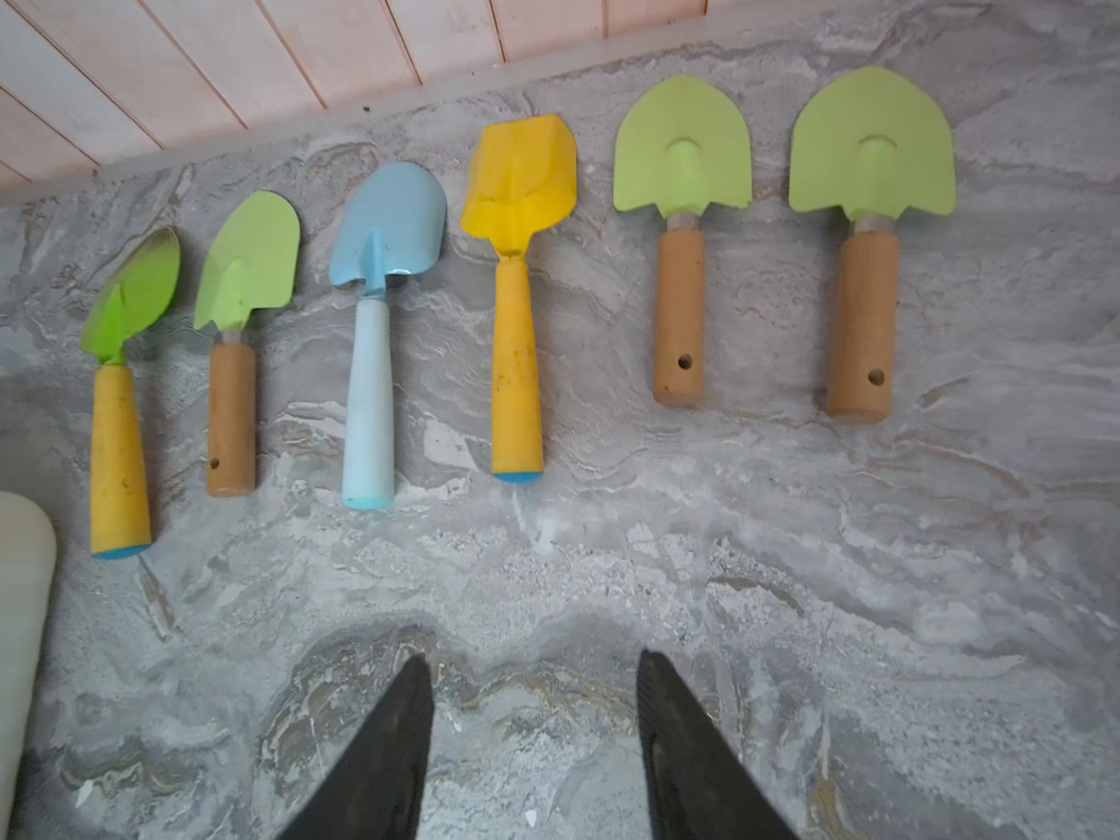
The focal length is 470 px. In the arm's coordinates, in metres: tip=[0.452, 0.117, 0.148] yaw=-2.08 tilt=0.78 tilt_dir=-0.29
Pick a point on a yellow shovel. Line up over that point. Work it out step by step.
Yellow shovel: pixel (522, 167)
Spot straight below the gripper: (600, 619)
Gap right in the image ≈ -0.033 m
Gap up in the image ≈ 0.215 m
Image right, in the arm's axes = (cos(yaw), sin(yaw)) = (cos(-2.08), sin(-2.08)) = (-0.487, -0.873)
Image up, in the arm's axes = (-sin(yaw), cos(yaw)) = (0.873, -0.487)
Move = gap right × image right + gap up × image up = -0.033 × (-0.487, -0.873) + 0.215 × (0.873, -0.487) = (0.204, -0.076) m
Goal = tip + move = (0.452, 0.117) + (0.204, -0.076) = (0.656, 0.041) m
Distance to move = √(0.204² + (-0.076)²) = 0.218 m
Lined up to begin with (within 0.02 m)? 0.218 ≥ 0.02, so no
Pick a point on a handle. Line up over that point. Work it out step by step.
Handle: pixel (368, 444)
Spot straight below the gripper: (600, 619)
Gap right in the image ≈ -0.111 m
Gap up in the image ≈ 0.076 m
Image right, in the arm's axes = (cos(yaw), sin(yaw)) = (cos(-2.08), sin(-2.08)) = (-0.487, -0.873)
Image up, in the arm's axes = (-sin(yaw), cos(yaw)) = (0.873, -0.487)
Move = gap right × image right + gap up × image up = -0.111 × (-0.487, -0.873) + 0.076 × (0.873, -0.487) = (0.120, 0.060) m
Goal = tip + move = (0.452, 0.117) + (0.120, 0.060) = (0.572, 0.177) m
Distance to move = √(0.120² + 0.060²) = 0.134 m
Lined up to begin with (within 0.02 m)? 0.134 ≥ 0.02, so no
